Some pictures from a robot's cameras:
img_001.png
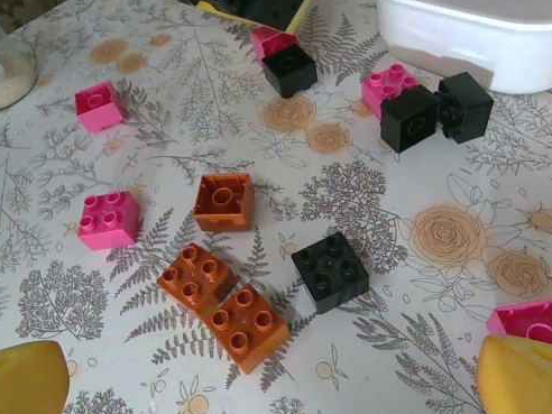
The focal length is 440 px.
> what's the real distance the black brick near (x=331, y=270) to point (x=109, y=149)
~8.3 inches
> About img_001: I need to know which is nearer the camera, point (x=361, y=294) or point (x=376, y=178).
Point (x=361, y=294)
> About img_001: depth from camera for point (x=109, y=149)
~13.6 inches
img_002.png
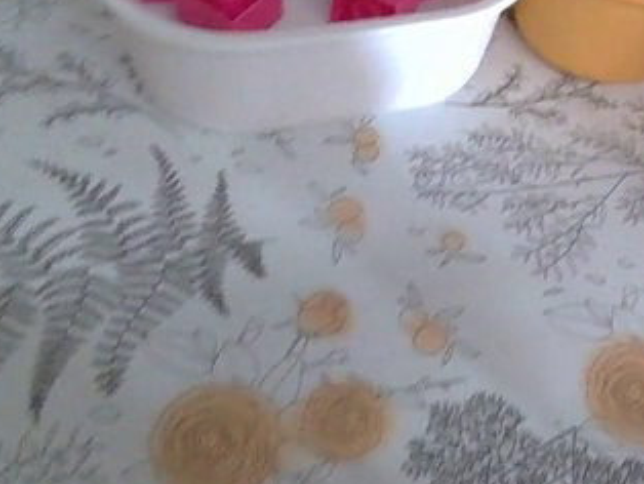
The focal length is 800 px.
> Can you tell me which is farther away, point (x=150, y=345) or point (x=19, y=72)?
Point (x=19, y=72)
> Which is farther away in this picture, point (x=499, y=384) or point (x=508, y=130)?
Point (x=508, y=130)
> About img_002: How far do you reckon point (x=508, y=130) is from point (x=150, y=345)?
~6.6 inches
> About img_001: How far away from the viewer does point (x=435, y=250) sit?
~9.9 inches
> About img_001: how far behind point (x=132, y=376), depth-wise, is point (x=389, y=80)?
~2.6 inches
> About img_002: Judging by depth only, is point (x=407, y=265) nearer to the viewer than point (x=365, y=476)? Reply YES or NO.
NO
